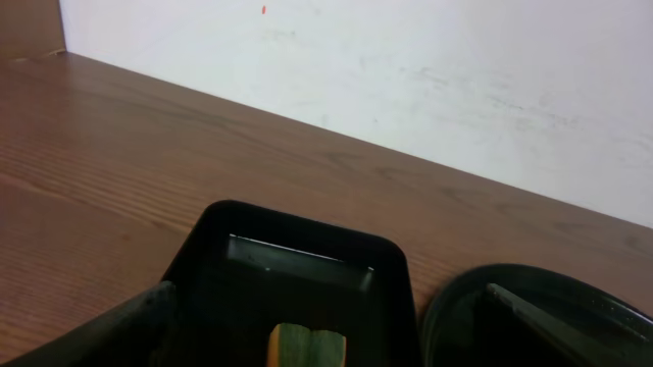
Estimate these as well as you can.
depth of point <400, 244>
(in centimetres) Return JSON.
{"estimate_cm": 39.3}

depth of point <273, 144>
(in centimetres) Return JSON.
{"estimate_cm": 51.6}

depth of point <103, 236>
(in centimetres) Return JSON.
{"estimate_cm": 29.3}

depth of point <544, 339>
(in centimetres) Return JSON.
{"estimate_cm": 6.6}

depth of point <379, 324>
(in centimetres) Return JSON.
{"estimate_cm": 28.6}

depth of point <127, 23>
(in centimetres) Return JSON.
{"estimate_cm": 56.7}

